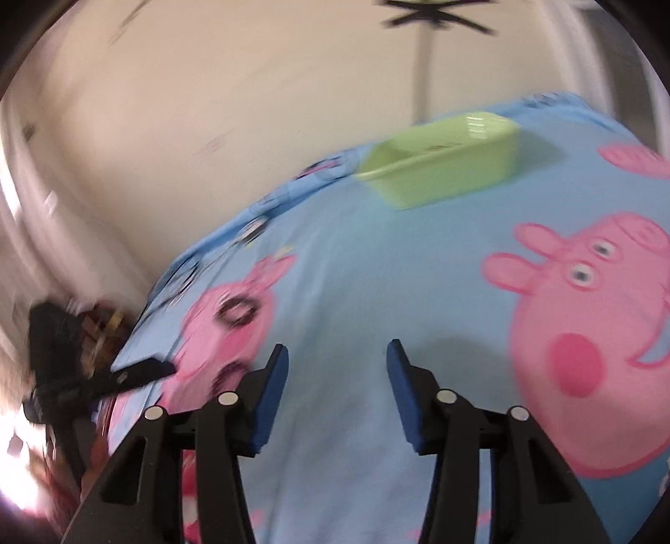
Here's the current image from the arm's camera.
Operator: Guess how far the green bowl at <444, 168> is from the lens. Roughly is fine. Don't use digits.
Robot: Eight inches.
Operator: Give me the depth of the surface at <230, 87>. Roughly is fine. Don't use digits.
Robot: Fourteen inches.
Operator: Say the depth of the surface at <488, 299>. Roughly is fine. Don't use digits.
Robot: Five inches.
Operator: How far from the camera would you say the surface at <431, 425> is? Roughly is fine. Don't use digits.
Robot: Three inches.
